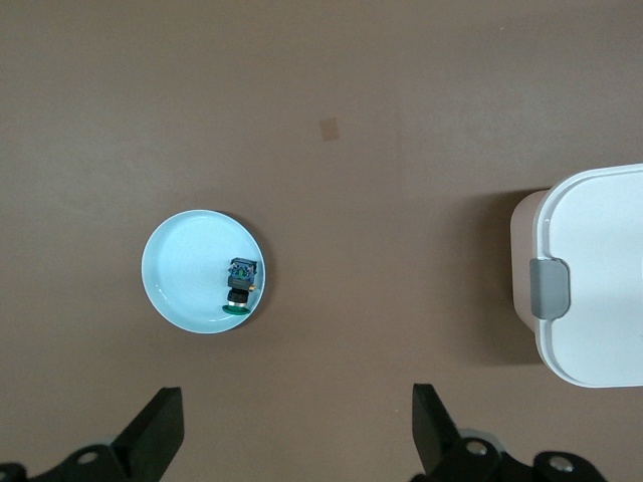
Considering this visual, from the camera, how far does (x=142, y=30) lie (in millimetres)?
547

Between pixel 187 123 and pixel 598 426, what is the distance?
756mm

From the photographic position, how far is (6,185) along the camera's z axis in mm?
589

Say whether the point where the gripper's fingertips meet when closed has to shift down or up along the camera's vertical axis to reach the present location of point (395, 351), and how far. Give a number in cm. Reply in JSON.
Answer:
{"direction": "down", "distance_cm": 9.8}

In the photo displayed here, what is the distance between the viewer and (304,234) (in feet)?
1.87

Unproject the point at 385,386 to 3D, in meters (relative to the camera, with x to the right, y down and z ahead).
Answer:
(0.092, 0.215, 0.592)

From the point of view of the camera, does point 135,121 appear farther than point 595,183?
Yes

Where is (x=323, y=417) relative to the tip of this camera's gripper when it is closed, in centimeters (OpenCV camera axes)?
(0.8, 20.6, 44.1)

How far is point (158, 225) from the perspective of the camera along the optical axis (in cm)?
58.2

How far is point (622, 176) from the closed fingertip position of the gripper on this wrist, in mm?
402

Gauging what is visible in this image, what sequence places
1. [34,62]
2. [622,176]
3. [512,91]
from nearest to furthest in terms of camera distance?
[622,176] < [512,91] < [34,62]

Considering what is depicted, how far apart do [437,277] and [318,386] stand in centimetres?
24.5

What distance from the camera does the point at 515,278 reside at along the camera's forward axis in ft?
1.75

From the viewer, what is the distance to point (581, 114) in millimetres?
524

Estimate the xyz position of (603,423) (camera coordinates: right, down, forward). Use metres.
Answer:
(0.417, 0.266, 0.578)

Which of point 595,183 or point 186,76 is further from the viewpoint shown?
point 186,76

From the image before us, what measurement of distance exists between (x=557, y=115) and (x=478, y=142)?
109 millimetres

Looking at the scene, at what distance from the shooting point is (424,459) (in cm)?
13.1

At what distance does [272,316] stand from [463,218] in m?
0.31

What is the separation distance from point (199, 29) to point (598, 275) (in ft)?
1.92

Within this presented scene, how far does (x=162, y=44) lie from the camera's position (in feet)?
1.80

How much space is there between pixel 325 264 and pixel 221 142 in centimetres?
23.2

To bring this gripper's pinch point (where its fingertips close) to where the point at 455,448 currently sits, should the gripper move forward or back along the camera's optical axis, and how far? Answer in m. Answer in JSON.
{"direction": "back", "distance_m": 0.058}

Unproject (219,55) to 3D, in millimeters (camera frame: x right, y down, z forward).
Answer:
(-148, -267, 544)

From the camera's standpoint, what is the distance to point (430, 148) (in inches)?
21.35

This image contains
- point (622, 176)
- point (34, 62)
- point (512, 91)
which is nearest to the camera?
point (622, 176)

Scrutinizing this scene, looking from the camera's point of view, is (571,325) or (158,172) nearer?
(571,325)
